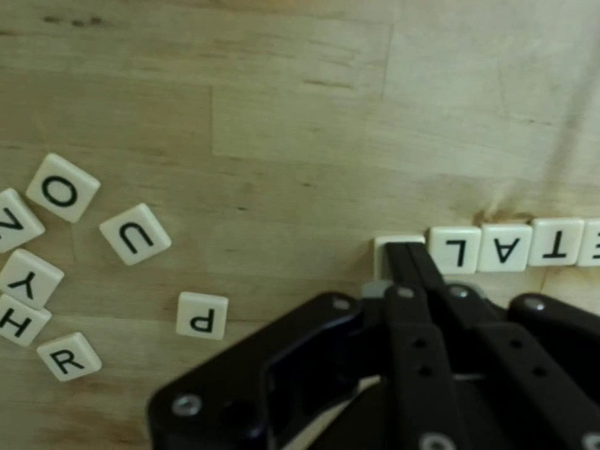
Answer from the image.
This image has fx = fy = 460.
Identify the one closer to the camera: the point at (139, 378) or the point at (304, 315).
the point at (304, 315)
What's the distance to the point at (139, 29) from the camera position?
roughly 0.143 m
What depth would a depth sensor at the camera report for the point at (18, 54)?
roughly 0.147 m
From this vantage point, how far off is the point at (430, 170)?
roughly 0.160 m
Camera-to-point at (355, 182) range?
roughly 0.162 m
how far away is the point at (515, 43) from the camera in this shot
roughly 0.143 m
